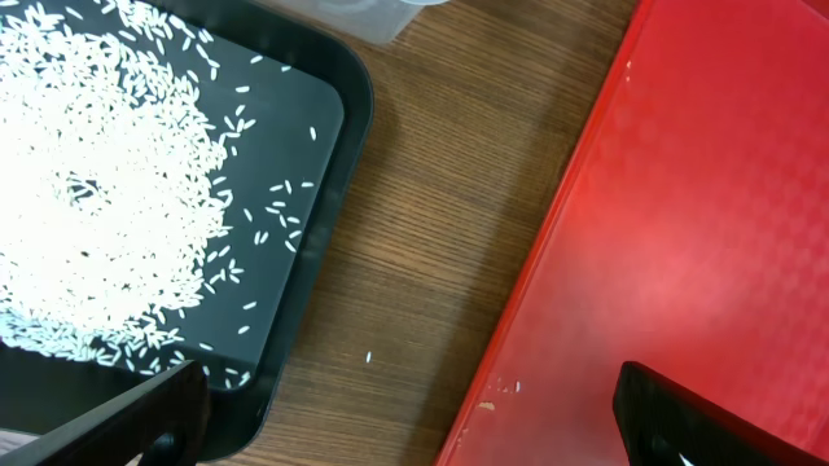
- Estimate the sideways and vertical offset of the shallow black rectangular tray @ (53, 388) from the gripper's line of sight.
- Left 162 millimeters; down 72 millimeters.
